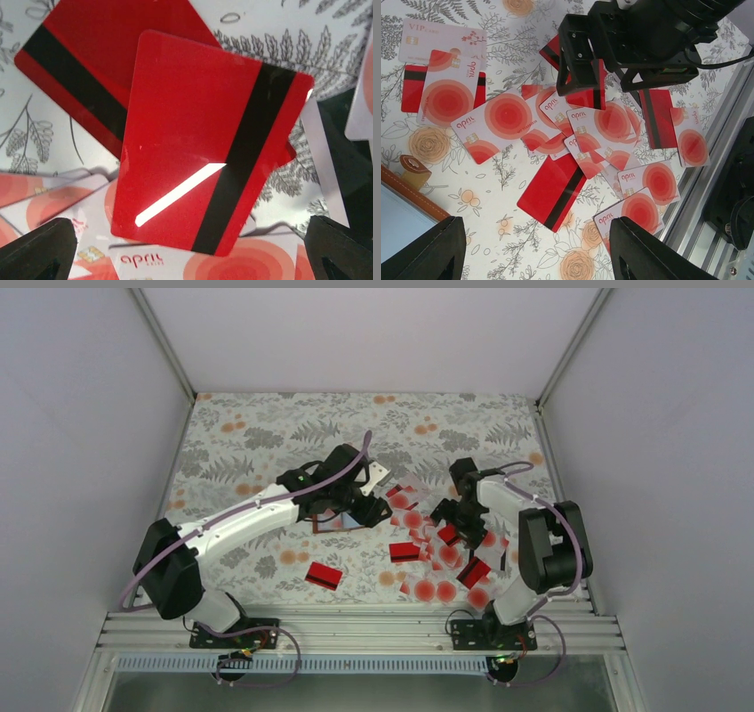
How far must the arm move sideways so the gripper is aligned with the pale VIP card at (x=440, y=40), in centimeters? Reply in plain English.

That's 11.1 cm to the left.

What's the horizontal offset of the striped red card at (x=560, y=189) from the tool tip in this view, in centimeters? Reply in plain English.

Probably 2.6 cm to the right.

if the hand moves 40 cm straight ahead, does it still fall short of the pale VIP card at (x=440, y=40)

No

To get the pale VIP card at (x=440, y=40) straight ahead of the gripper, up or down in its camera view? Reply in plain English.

I'd say up.

